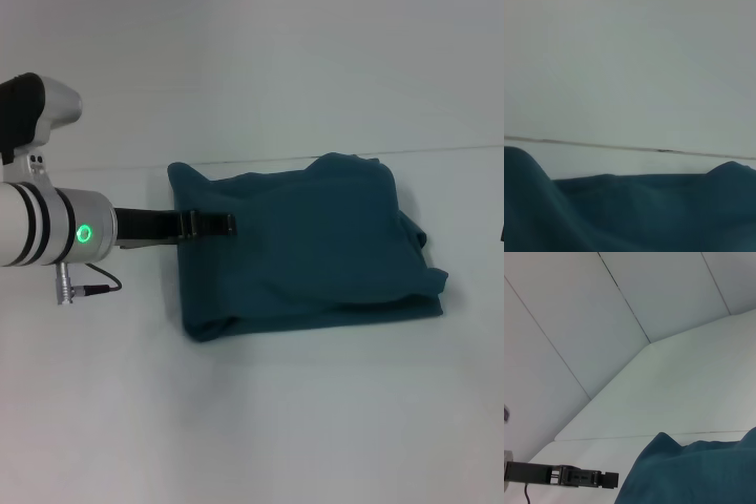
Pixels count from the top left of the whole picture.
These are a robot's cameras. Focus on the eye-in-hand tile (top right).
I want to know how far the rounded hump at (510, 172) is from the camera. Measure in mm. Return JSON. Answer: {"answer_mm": 253}
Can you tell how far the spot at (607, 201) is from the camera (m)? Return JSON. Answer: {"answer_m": 0.302}
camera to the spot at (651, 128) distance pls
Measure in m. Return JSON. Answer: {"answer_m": 0.426}
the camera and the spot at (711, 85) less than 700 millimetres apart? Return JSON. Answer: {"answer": true}
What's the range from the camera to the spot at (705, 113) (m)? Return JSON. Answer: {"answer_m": 0.497}
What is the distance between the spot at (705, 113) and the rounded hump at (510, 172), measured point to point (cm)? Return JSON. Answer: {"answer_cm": 28.1}
